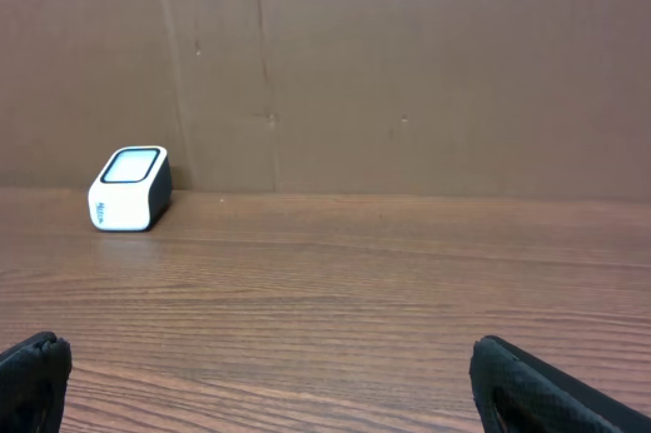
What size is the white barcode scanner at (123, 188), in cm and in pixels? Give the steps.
Actual span ≈ 11.1 cm
Edges: (90, 188), (170, 188)
Span in the image = 170 − 90 = 80 px
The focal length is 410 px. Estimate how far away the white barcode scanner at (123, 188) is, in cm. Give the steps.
Depth = focal length × actual span ÷ span in the image = 410 × 11.1 ÷ 80 = 56.9 cm
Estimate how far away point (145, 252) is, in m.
0.517
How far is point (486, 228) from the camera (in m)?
0.504
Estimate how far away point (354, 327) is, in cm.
36.5
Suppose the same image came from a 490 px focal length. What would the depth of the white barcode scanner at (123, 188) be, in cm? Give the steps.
Depth = focal length × actual span ÷ span in the image = 490 × 11.1 ÷ 80 = 68.0 cm
